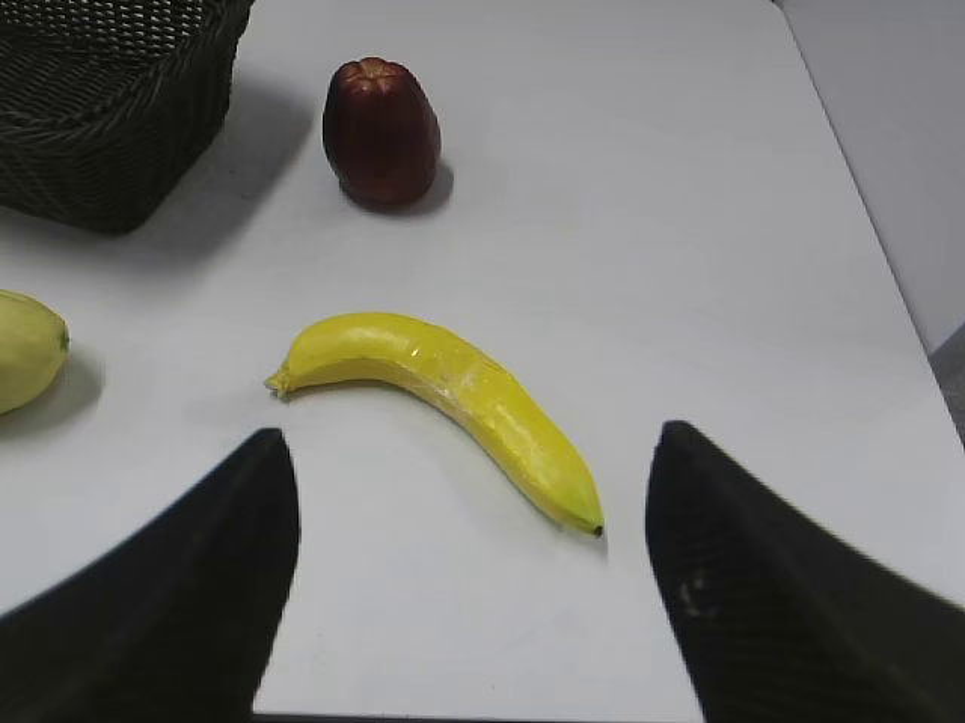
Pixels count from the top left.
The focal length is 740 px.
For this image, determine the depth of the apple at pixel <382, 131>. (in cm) Estimated at 41.6 cm.
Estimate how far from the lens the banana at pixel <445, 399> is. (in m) Around 0.358 m.
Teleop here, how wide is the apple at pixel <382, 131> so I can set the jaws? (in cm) Roughly 6.9 cm.
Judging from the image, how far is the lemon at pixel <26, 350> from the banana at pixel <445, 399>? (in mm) Straight line: 191 mm.
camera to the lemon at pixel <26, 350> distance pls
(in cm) Its depth is about 33.7 cm.
